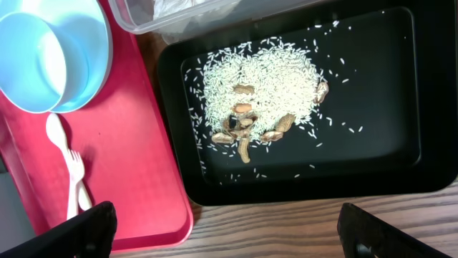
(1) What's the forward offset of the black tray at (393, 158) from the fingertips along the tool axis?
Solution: about 5.6in
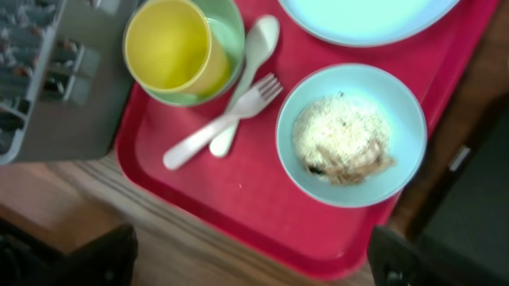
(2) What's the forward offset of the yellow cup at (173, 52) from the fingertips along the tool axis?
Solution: about 7.1in
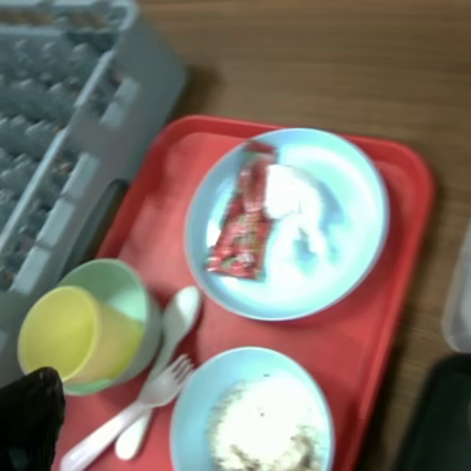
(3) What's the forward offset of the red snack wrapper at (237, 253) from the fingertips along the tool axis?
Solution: about 10.9in
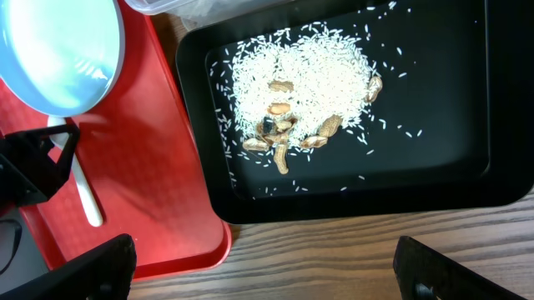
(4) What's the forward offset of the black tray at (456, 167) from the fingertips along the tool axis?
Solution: about 5.7in
